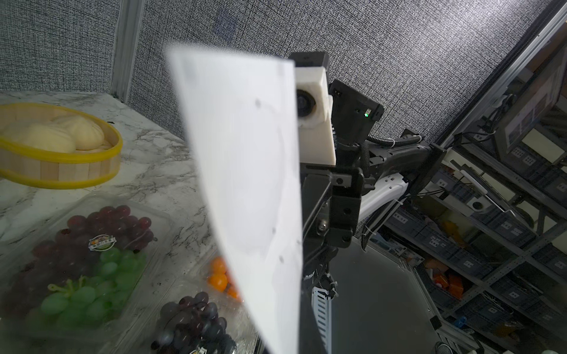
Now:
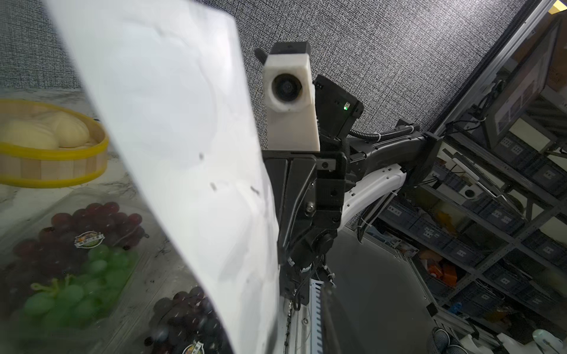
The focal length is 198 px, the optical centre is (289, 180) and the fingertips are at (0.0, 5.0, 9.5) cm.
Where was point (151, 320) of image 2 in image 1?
[157, 323]
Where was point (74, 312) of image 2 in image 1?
[86, 313]
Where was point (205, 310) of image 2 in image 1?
[209, 316]
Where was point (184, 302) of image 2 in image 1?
[189, 307]
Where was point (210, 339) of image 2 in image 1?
[213, 345]
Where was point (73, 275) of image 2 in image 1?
[86, 277]
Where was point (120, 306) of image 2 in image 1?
[129, 309]
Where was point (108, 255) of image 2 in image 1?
[119, 258]
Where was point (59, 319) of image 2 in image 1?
[72, 319]
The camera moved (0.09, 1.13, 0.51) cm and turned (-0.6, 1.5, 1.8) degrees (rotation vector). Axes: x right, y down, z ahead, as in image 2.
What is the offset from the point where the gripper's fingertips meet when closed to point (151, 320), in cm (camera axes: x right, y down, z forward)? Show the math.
Same point in image 1: (157, 323)
Lens distortion: small
Without the rotation = (157, 323) rotated by (0.6, -1.5, -1.8) degrees = (155, 327)
Parallax in y = 327 - 320 = 7 px, too small to triangulate
Depth by eye ≈ 21.3 cm
Right of the camera ≈ -15.0 cm
Down from the camera ≈ 14.2 cm
Offset = (right, down, depth) - fingertips = (-15.0, 14.2, 21.3) - (0.0, 5.0, 9.5) = (-15.0, 9.2, 11.8) cm
If I closed now, would that point be between the fingertips? no
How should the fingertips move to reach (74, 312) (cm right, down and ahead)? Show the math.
Same point in image 1: (86, 313)
Lens distortion: small
Without the rotation = (86, 313) rotated by (0.6, -1.5, -1.8) degrees = (81, 320)
Parallax in y = 320 - 312 = 8 px, too small to triangulate
Depth by eye ≈ 18.9 cm
Right of the camera ≈ -20.7 cm
Down from the camera ≈ 11.8 cm
Offset = (right, down, depth) - fingertips = (-20.7, 11.8, 18.9) - (0.0, 5.0, 9.5) = (-20.7, 6.8, 9.4) cm
If I closed now, would that point be between the fingertips? no
